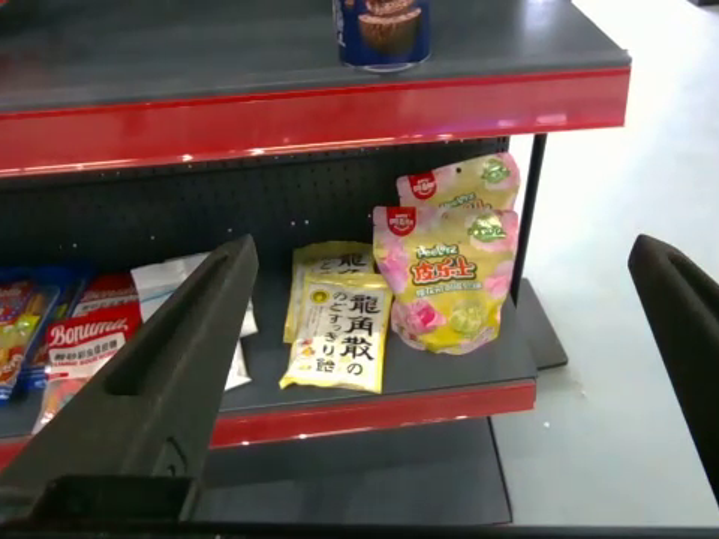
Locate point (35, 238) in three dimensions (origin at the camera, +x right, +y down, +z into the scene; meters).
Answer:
(-0.501, -0.048, 0.810)

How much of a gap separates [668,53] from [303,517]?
2.61m

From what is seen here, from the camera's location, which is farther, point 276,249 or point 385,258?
point 276,249

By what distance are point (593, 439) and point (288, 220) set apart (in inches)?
33.69

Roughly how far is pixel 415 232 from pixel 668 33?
2.66 meters

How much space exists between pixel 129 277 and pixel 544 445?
3.024 feet

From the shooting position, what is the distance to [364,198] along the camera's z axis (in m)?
0.79

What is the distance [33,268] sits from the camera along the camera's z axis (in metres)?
0.83

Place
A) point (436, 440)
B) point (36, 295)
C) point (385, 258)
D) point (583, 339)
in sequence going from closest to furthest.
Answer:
point (385, 258), point (36, 295), point (436, 440), point (583, 339)

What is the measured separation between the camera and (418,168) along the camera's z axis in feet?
2.49

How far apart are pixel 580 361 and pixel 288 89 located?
3.798 ft

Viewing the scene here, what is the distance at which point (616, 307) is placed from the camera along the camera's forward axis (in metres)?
1.35

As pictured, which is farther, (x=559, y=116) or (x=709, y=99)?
(x=709, y=99)

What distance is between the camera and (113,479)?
0.225 ft

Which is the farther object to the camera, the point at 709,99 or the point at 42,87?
the point at 709,99

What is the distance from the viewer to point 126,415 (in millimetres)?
78

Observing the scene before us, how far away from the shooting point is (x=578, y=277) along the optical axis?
1.44 metres

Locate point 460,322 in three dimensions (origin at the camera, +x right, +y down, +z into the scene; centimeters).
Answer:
(13.3, 7.0, 63.3)

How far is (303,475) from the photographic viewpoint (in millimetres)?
998

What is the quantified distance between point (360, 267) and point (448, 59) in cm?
45.9

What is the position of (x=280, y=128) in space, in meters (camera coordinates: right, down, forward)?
(-0.051, -0.094, 0.333)

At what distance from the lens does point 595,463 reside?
3.457 feet

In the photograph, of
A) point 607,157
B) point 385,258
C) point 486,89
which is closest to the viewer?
point 486,89
